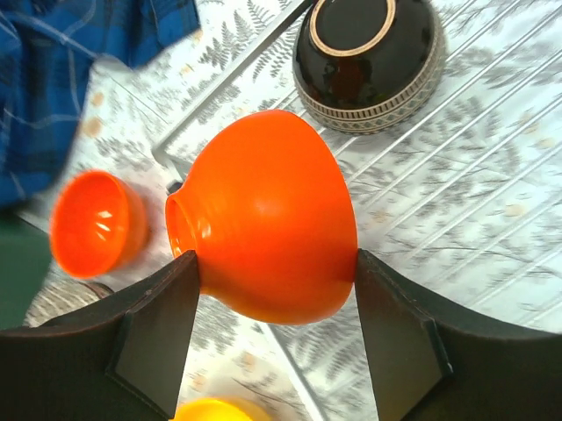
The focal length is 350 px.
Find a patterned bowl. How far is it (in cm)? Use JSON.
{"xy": [370, 56], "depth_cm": 20.7}
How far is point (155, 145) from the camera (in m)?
0.401
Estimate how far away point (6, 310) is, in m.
0.407
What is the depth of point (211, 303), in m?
0.345
